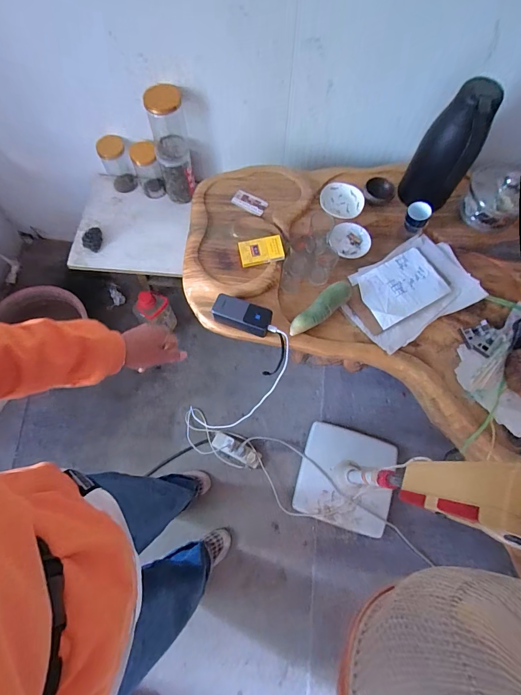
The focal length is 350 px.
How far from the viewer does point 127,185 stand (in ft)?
3.915

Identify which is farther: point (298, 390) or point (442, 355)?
point (298, 390)

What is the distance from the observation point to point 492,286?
870 millimetres

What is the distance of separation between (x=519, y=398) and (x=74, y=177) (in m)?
1.494

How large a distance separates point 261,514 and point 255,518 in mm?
23

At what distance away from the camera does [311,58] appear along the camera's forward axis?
828mm

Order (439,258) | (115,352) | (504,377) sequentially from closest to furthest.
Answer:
1. (115,352)
2. (504,377)
3. (439,258)

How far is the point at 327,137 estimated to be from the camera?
1.009m

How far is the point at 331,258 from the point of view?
0.869 m

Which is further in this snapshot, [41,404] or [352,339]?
[41,404]

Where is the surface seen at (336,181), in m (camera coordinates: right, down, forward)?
(0.204, -0.445, 0.929)

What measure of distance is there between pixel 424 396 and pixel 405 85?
77.0 cm

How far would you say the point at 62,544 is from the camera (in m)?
0.339

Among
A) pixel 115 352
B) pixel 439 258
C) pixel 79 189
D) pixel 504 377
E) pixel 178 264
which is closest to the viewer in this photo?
pixel 115 352

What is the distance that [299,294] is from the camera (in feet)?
2.771

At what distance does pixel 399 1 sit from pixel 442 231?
0.495 meters

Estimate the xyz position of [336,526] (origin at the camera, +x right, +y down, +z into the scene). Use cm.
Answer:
(26.7, 62.7, 121.7)

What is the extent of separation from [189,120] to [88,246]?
1.579 ft

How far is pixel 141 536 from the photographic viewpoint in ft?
2.123

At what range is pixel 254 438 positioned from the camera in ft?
4.291

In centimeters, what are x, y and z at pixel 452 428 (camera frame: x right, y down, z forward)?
(43.5, 18.3, 78.6)

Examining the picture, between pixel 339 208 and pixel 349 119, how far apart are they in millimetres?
271

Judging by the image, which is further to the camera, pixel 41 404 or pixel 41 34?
pixel 41 404
